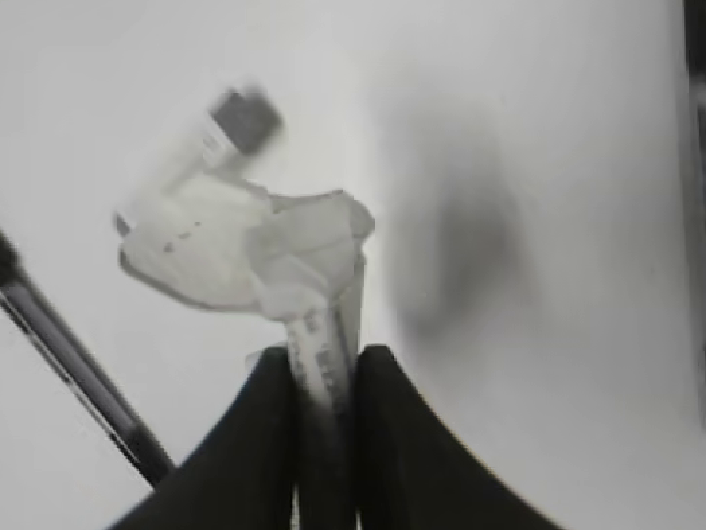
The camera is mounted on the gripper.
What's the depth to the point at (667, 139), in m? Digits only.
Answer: 0.166
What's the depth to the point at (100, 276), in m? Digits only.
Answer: 0.220
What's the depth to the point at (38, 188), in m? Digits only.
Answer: 0.216
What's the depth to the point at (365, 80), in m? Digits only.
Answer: 0.179
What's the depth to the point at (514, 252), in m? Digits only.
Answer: 0.183
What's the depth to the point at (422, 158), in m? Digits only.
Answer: 0.182
